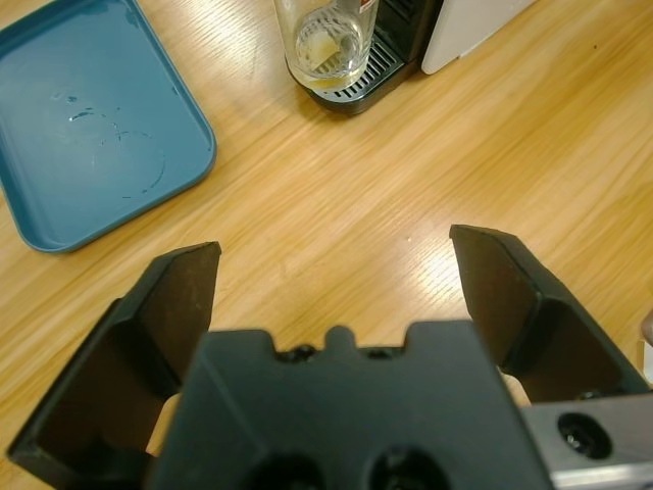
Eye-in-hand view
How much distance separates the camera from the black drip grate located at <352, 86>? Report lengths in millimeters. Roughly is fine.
242 millimeters
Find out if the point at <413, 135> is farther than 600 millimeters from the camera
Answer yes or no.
no
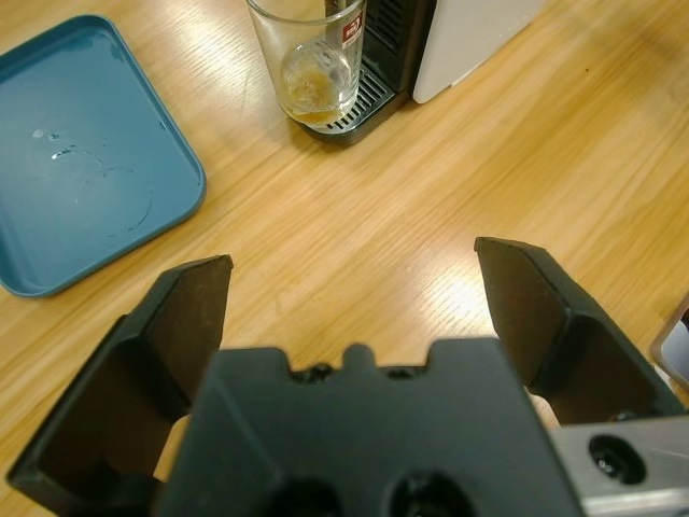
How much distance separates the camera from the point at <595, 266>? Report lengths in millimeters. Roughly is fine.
260 millimeters
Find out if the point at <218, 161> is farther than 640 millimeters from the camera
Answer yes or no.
no
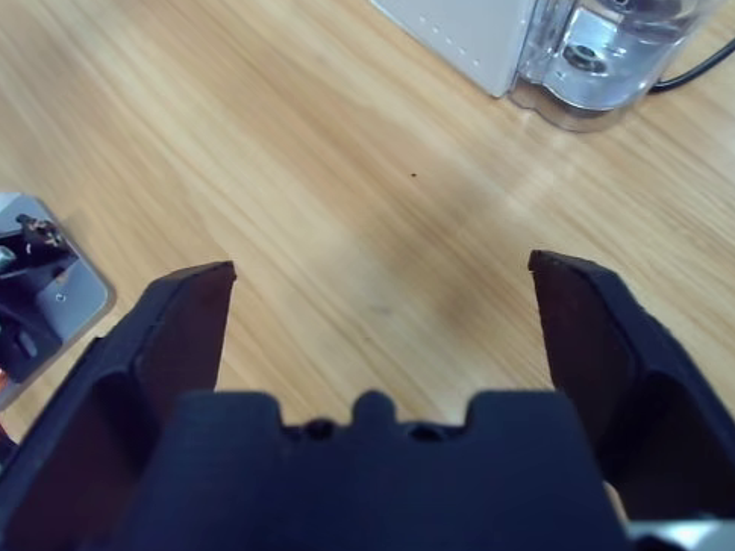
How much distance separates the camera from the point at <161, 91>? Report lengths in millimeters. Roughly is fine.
333 millimeters
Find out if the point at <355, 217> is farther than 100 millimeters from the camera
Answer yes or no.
yes
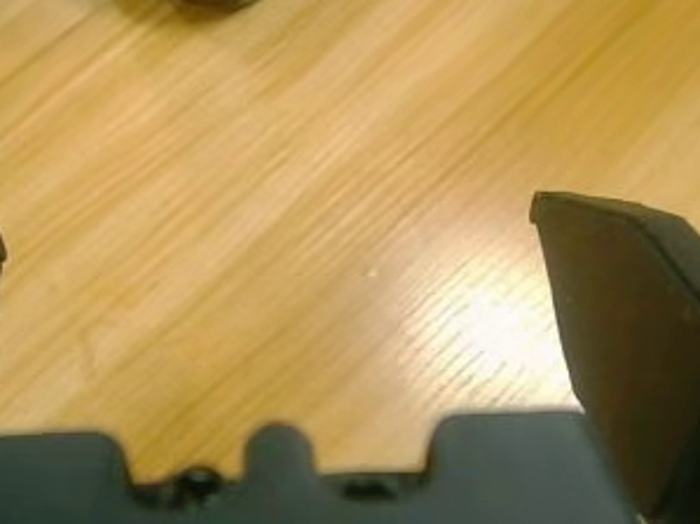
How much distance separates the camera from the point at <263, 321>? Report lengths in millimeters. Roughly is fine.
245 millimeters
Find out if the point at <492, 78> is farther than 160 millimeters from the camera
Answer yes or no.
yes
